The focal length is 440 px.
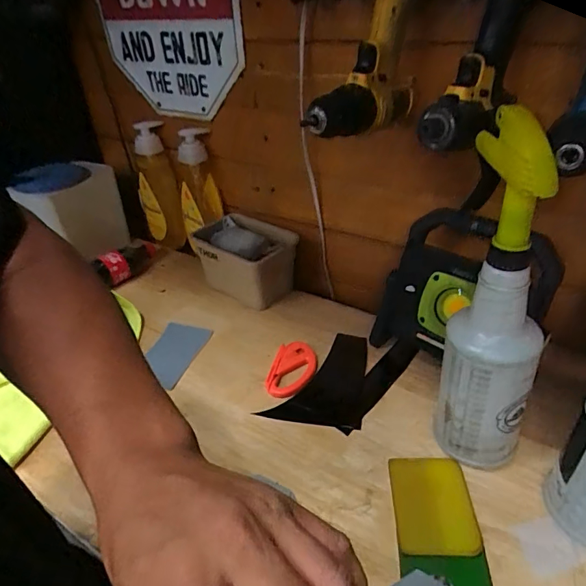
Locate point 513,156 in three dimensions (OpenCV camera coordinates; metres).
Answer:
(0.166, -0.103, 0.335)

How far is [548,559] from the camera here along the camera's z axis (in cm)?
40.0

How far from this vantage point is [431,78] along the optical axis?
1.743 feet

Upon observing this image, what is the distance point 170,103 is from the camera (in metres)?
0.814

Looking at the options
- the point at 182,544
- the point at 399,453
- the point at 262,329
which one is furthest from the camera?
the point at 262,329

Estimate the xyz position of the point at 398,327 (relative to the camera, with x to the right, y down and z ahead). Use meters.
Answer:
(0.146, 0.047, 0.613)

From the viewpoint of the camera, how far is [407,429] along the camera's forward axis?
0.518 metres

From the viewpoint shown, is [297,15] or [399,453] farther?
[297,15]

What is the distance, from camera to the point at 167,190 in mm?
841

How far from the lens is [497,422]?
1.412ft

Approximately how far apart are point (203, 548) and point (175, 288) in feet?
2.133

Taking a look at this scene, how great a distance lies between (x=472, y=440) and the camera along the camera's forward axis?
0.448 m

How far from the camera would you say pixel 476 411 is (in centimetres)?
42.8

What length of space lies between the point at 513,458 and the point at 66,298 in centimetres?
46.0

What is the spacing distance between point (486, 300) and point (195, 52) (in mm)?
628

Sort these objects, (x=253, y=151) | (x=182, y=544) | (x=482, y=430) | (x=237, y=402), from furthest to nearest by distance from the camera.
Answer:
(x=253, y=151) > (x=237, y=402) > (x=482, y=430) > (x=182, y=544)

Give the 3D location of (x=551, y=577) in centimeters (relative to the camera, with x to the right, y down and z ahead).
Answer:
(22.6, 24.8, 38.9)

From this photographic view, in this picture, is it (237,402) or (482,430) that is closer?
(482,430)

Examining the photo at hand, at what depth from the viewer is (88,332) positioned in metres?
0.286

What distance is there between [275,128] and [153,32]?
27.1cm

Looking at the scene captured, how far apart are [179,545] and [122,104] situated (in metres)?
0.924

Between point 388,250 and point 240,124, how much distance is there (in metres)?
0.328

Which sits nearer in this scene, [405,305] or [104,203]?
[405,305]
